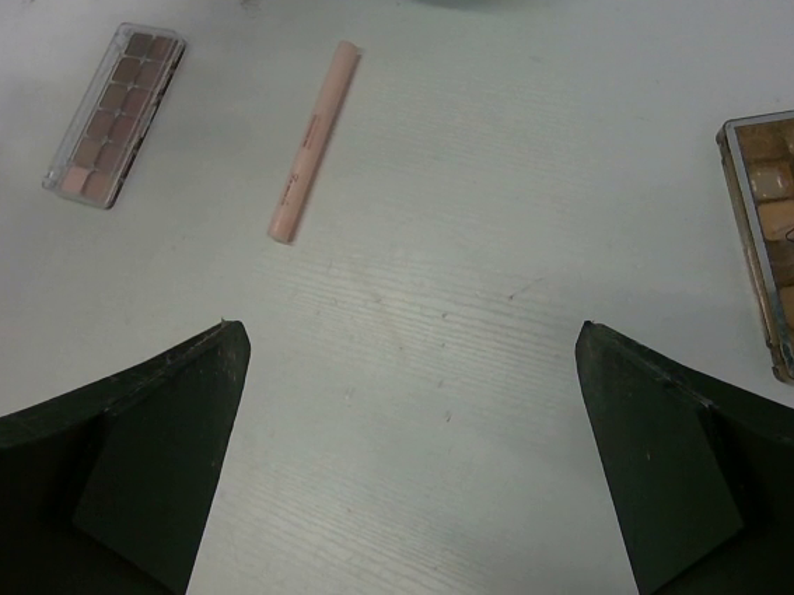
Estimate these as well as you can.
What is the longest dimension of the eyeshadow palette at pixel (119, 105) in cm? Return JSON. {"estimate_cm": 13.2}
